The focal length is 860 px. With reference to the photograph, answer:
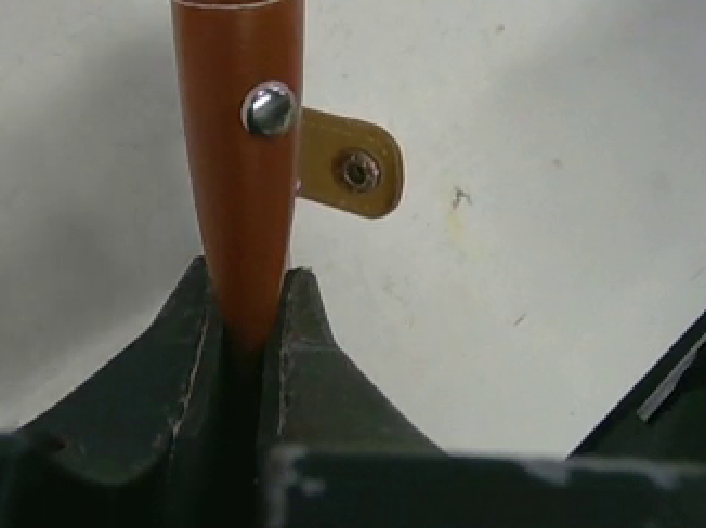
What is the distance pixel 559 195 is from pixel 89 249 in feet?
0.56

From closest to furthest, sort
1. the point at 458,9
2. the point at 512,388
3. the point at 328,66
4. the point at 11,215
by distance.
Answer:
1. the point at 11,215
2. the point at 328,66
3. the point at 458,9
4. the point at 512,388

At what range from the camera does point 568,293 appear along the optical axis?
317 millimetres

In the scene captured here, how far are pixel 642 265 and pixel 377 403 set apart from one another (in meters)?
0.27

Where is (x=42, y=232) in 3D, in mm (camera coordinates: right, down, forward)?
(-80, -8, 214)

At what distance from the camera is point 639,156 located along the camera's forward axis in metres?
0.33

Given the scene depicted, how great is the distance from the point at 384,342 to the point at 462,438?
4.7 cm

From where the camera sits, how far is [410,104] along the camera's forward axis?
27.4 centimetres

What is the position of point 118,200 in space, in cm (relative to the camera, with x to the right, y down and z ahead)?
(-6.3, -1.7, 22.4)

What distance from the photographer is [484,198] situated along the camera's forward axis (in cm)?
29.2

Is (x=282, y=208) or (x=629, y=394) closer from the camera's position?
(x=282, y=208)

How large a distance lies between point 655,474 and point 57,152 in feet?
0.67

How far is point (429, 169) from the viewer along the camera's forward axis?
0.28m

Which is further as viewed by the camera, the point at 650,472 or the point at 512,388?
the point at 512,388

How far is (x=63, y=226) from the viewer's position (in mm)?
217

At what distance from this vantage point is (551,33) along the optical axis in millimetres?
305

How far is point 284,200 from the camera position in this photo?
10.5cm

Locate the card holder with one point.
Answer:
(239, 81)
